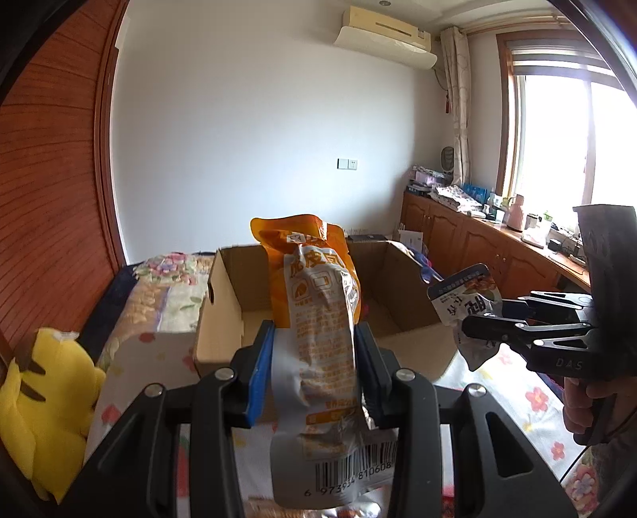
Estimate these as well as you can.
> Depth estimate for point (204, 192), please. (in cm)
About 167.1 centimetres.
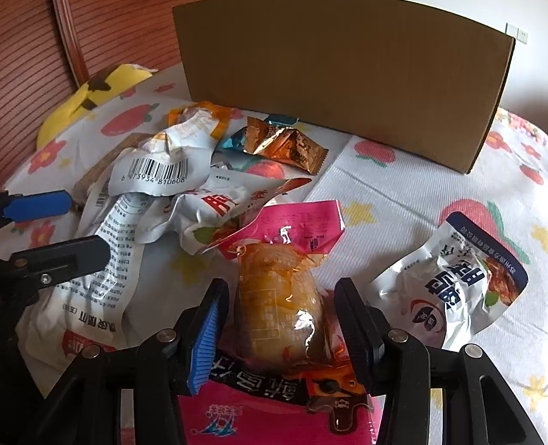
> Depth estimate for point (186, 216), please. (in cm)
About 12.9 centimetres.
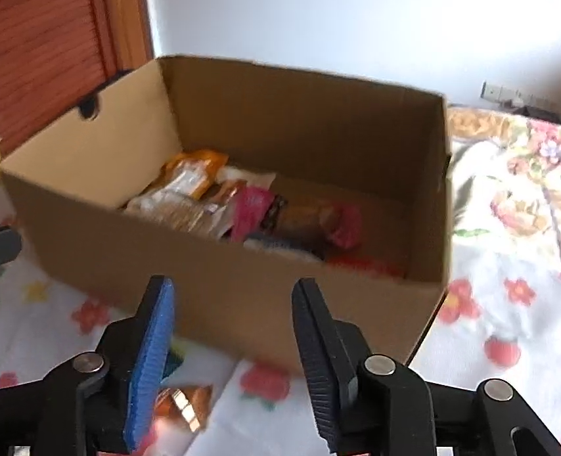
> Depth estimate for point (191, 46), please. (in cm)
About 203.7 centimetres.
